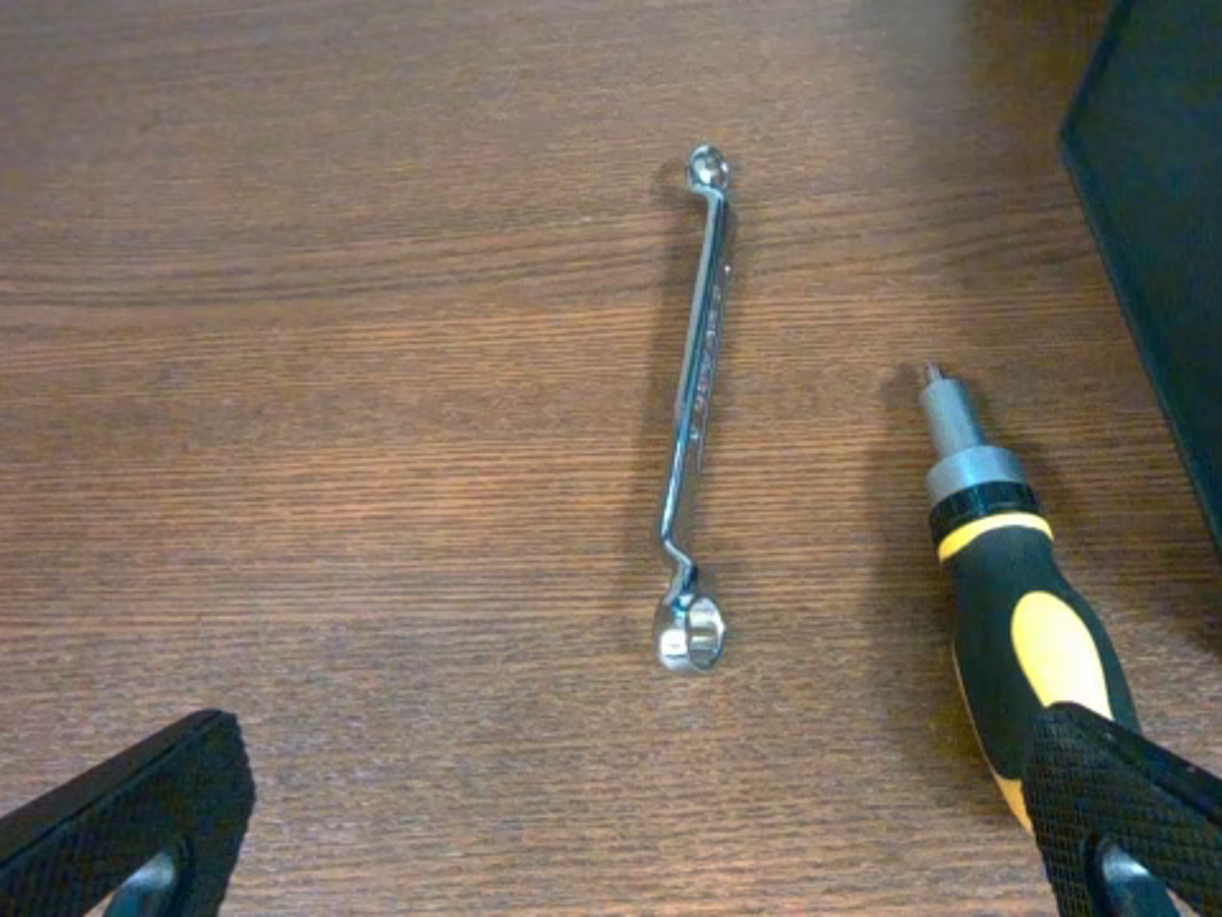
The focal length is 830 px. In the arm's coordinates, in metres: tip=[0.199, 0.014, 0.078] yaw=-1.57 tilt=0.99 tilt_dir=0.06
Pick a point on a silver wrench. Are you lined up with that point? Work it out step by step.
Silver wrench: at (688, 625)
Spot straight below the gripper: (675, 840)
Offset right in the picture ≈ 0.004 m
Offset up in the picture ≈ 0.046 m
Picture right, in the arm's axes = (cos(yaw), sin(yaw)) = (cos(-1.57), sin(-1.57)) = (0.001, -1.000)
Picture up, in the arm's axes = (-sin(yaw), cos(yaw)) = (1.000, 0.001)
Move = offset right × picture right + offset up × picture up = 0.004 × (0.001, -1.000) + 0.046 × (1.000, 0.001) = (0.046, -0.004) m
Goal = tip + move = (0.199, 0.014) + (0.046, -0.004) = (0.245, 0.010) m
Length of the move = √(0.046² + (-0.004)²) = 0.046 m
Lined up (within 0.02 m)? 0.046 ≥ 0.02, so no
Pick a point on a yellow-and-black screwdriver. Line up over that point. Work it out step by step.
Yellow-and-black screwdriver: at (1034, 658)
Spot straight below the gripper: (675, 840)
Offset right in the picture ≈ 0.071 m
Offset up in the picture ≈ 0.029 m
Picture right, in the arm's axes = (cos(yaw), sin(yaw)) = (cos(-1.57), sin(-1.57)) = (0.001, -1.000)
Picture up, in the arm's axes = (-sin(yaw), cos(yaw)) = (1.000, 0.001)
Move = offset right × picture right + offset up × picture up = 0.071 × (0.001, -1.000) + 0.029 × (1.000, 0.001) = (0.029, -0.071) m
Goal = tip + move = (0.199, 0.014) + (0.029, -0.071) = (0.228, -0.057) m
Length of the move = √(0.029² + (-0.071)²) = 0.077 m
Lined up already (within 0.02 m)? 0.077 ≥ 0.02, so no
